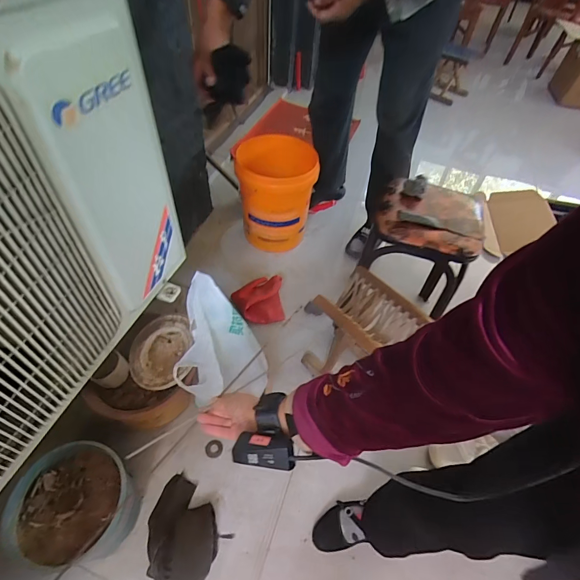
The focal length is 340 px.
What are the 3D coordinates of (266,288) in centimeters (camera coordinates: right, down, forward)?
(-8.8, -0.6, 129.6)

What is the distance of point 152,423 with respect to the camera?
87.5 cm

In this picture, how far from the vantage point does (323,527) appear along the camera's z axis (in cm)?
85.9

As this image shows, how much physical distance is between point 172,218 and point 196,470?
662 millimetres

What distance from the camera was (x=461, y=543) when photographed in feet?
2.483

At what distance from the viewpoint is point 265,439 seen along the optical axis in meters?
0.400

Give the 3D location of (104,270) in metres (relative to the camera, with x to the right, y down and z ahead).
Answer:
(-0.305, -0.032, 0.567)

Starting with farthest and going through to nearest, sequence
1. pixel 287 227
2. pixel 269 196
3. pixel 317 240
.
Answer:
pixel 317 240 → pixel 287 227 → pixel 269 196

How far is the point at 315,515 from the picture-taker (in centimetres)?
87.3

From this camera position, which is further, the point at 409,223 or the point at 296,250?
the point at 296,250

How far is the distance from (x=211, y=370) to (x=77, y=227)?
0.445 meters

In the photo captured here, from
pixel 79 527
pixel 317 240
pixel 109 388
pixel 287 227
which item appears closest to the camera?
pixel 79 527

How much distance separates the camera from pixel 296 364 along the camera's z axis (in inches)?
47.54

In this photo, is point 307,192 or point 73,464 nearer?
point 73,464

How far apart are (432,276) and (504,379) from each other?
113.0cm

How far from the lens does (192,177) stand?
1.443 meters

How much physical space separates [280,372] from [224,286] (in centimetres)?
42.5

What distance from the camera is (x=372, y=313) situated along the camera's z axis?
0.925 metres

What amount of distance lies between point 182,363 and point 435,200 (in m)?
0.796

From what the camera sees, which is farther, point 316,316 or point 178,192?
point 178,192

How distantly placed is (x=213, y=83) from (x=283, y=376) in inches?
32.95

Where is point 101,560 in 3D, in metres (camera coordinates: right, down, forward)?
(-0.438, 0.628, 0.801)

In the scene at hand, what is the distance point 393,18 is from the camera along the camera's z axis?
117.5 cm
